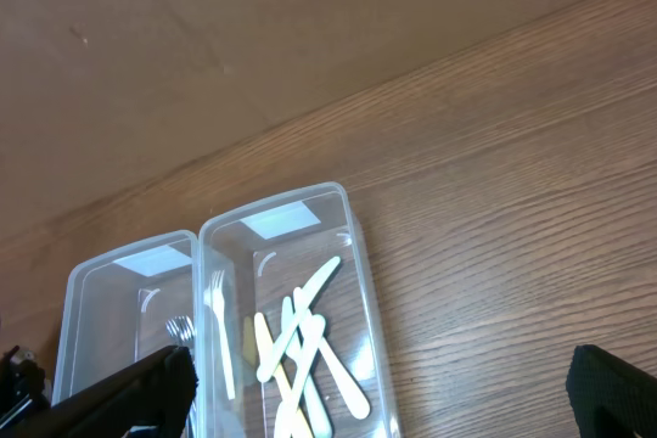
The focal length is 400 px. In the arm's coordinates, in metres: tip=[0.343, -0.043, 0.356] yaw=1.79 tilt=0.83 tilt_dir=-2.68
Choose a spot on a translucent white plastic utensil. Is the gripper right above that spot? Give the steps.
Translucent white plastic utensil: pixel (357, 402)
Spot straight below the gripper: (461, 368)
Gap right in the image ≈ -0.116 m
Gap up in the image ≈ -0.036 m
Image right, in the arm's axes = (cos(yaw), sin(yaw)) = (cos(1.79), sin(1.79)) = (-0.217, 0.976)
Image up, in the arm's axes = (-sin(yaw), cos(yaw)) = (-0.976, -0.217)
Move = gap right · image right + gap up · image up = -0.116 · (-0.217, 0.976) + (-0.036) · (-0.976, -0.217) = (0.060, -0.105) m
New position = tip + move = (0.343, -0.043) + (0.060, -0.105) = (0.403, -0.148) m
Distance to move = √(0.060² + (-0.105)²) = 0.121 m
Lined up (within 0.02 m)? 0.121 ≥ 0.02, so no
